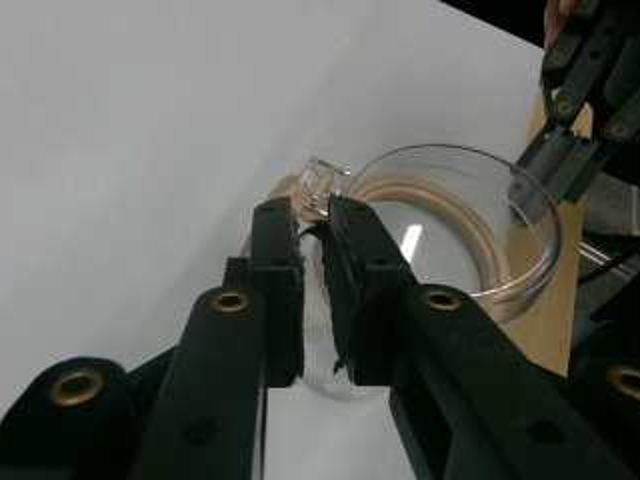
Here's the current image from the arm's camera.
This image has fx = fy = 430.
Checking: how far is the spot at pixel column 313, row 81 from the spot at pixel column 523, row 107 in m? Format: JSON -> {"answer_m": 0.213}
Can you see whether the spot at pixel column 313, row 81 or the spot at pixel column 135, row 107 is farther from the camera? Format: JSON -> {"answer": "spot at pixel column 313, row 81"}
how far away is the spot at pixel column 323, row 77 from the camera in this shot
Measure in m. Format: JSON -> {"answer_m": 0.379}
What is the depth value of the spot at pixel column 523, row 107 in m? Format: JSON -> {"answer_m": 0.439}
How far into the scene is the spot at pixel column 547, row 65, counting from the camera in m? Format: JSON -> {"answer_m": 0.193}
